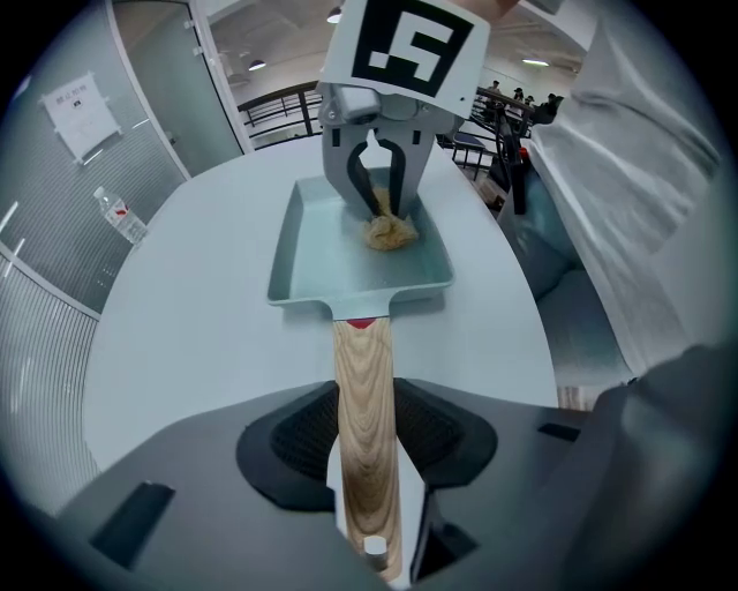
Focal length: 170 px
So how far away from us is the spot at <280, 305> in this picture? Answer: 135mm
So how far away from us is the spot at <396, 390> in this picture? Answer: 96mm
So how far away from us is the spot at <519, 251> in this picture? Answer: 242mm
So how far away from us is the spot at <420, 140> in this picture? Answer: 114mm
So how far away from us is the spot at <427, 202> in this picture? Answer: 219mm
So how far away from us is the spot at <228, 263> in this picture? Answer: 188mm
